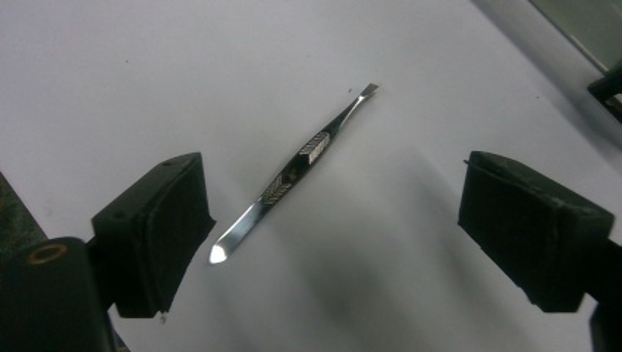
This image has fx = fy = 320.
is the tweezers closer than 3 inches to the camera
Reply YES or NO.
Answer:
NO
